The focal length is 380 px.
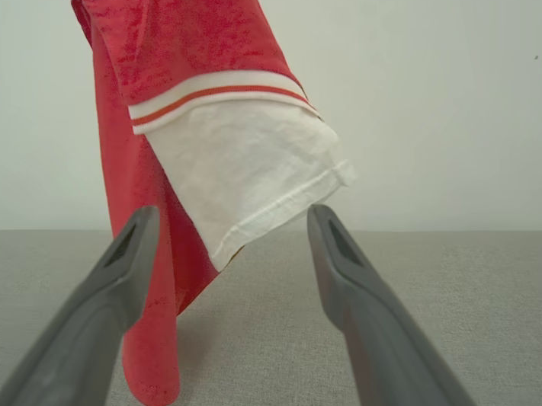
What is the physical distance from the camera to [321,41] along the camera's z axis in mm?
557

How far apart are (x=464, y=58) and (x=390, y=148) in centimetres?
16.5

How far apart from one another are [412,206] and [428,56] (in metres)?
0.24

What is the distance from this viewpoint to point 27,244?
1.807ft

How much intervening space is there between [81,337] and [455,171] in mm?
640

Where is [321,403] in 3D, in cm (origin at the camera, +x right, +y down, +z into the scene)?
(3.7, 14.9, 29.2)

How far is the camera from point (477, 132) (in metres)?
0.58

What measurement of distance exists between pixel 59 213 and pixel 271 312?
615 millimetres

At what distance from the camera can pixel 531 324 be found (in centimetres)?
35.0

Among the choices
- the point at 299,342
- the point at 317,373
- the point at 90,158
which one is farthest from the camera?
the point at 90,158

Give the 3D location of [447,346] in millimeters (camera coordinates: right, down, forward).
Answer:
(148, 121, 332)

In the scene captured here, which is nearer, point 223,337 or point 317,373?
point 317,373

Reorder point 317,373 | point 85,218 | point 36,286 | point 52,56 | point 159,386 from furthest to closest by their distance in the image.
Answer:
point 85,218
point 52,56
point 36,286
point 317,373
point 159,386

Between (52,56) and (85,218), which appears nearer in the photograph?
(52,56)

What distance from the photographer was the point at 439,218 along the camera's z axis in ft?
2.14

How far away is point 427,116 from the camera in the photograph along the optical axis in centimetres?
58.2

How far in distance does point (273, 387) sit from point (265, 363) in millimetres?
22

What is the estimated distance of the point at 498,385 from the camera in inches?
11.77

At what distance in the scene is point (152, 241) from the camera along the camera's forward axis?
9.9 cm

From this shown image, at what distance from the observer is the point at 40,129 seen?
69.7 cm

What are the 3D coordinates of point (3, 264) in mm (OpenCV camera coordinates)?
(-371, 87, 497)

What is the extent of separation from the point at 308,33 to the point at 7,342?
545mm

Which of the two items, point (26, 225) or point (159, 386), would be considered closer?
point (159, 386)
